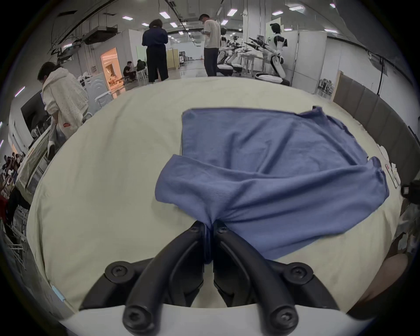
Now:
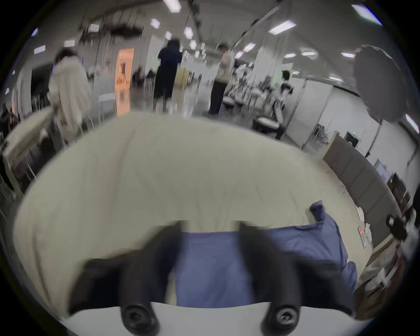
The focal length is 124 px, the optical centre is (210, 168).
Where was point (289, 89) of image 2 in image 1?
[283, 42]
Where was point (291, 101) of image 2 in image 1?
[289, 57]
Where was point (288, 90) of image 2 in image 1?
[282, 43]
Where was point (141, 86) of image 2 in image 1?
[134, 78]
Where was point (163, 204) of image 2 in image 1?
[154, 125]
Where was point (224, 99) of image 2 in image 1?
[220, 66]
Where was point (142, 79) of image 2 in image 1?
[134, 71]
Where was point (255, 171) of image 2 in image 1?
[256, 96]
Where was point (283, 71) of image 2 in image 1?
[272, 25]
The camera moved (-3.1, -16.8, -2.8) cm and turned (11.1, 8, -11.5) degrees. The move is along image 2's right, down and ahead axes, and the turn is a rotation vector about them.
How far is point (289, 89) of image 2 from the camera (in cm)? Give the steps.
Same point in image 1: (283, 42)
Lens distortion: too large to triangulate
Depth by eye ≈ 175.9 cm
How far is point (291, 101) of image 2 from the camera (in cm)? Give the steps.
Same point in image 1: (289, 57)
Lens distortion: too large to triangulate
Depth by eye ≈ 277.4 cm
